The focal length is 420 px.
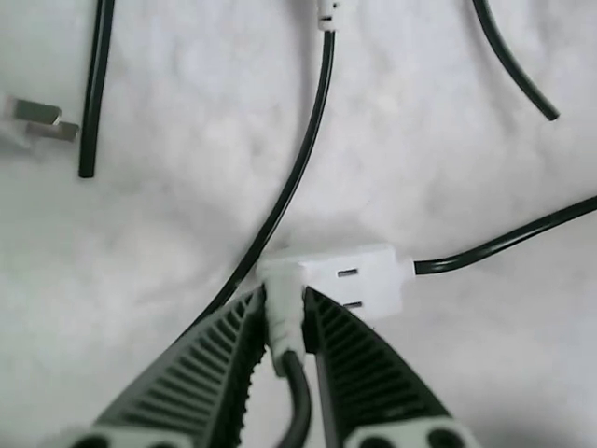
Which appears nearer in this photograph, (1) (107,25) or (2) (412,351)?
(1) (107,25)

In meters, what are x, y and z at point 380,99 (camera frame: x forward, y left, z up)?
(0.146, -0.031, 0.042)

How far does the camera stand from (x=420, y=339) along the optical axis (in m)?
0.176

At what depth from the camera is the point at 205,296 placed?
165 mm

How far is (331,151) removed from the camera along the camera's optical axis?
151mm

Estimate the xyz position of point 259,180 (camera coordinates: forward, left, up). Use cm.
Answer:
(15.2, 1.1, 1.4)

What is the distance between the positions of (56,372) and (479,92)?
19.3cm

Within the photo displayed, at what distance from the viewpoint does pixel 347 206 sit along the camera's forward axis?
0.157 m

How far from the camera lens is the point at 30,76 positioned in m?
0.137

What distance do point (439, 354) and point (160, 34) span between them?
162mm

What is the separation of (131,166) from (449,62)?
0.374ft

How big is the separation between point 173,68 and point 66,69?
0.110 ft

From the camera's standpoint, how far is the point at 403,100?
0.483 ft

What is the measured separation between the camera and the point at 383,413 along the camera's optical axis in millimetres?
83

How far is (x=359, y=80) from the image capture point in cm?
14.4
